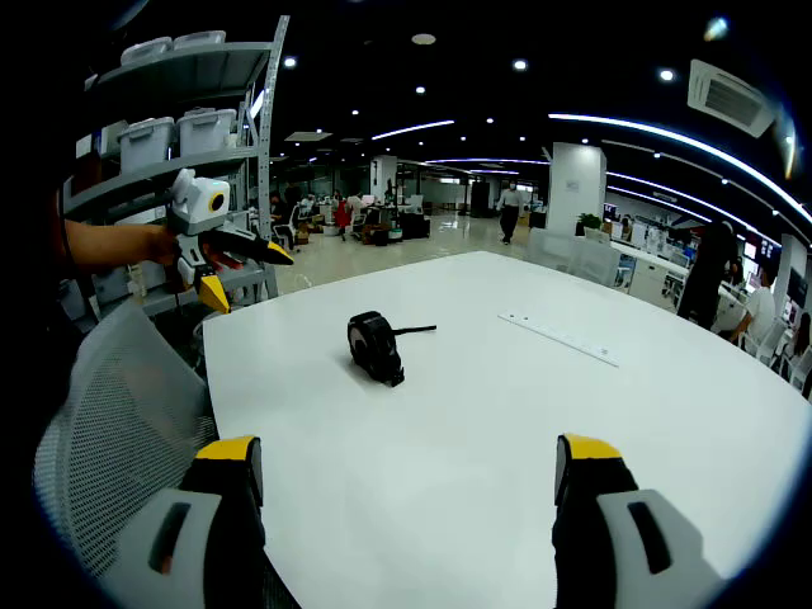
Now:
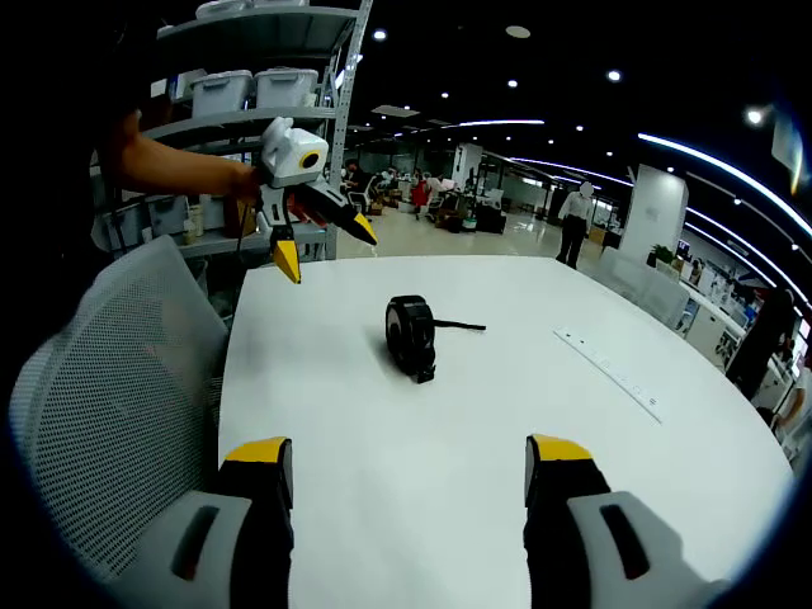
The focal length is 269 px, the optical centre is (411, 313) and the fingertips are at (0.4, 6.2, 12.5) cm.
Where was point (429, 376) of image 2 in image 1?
[400, 379]
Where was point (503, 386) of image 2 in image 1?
[466, 373]
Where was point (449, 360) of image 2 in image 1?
[413, 362]
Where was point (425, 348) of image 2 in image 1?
[390, 355]
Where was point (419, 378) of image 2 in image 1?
[392, 382]
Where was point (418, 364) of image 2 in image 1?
[388, 370]
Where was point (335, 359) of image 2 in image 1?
[309, 383]
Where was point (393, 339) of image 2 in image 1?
[360, 353]
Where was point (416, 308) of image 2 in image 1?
[376, 322]
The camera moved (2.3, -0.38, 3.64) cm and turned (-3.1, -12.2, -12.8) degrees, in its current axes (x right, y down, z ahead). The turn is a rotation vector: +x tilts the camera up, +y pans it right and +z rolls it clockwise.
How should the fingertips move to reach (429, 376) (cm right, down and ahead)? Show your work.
Match in image 1: (400, 379)
Lens distortion: small
Corrected for the turn = (400, 379) rotated by (3.1, 12.2, 12.8) degrees = (444, 367)
Shift in x = 444 − 429 = 15 px
Pixels from centre = 444 − 411 = 33 px
Depth = (focal length × move right − pixels from centre × move ahead) / shift = (269 × 2.3 − 33 × 3.64) / 15 = (618.7 − 120.12) / 15 = 498.58 / 15 = 33.2 cm
Right of the camera ≈ 2.3 cm
Down from the camera ≈ 8.1 cm
From the fingertips = (right, down, depth) − fingertips = (2.3, 8.1, 33.2) − (0.4, 6.2, 12.5) = (1.9, 1.9, 20.7) cm
Is that point where the fingertips would close? no
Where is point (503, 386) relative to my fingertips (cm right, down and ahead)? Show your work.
Match in image 1: (466, 373)
Lens distortion: too large to triangulate
Depth ≈ 34.3 cm
Right of the camera ≈ 12.5 cm
Down from the camera ≈ 10.0 cm
From the fingertips = (right, down, depth) − fingertips = (12.5, 10.0, 34.3) − (0.4, 6.2, 12.5) = (12.1, 3.8, 21.8) cm
Is that point where the fingertips would close? no
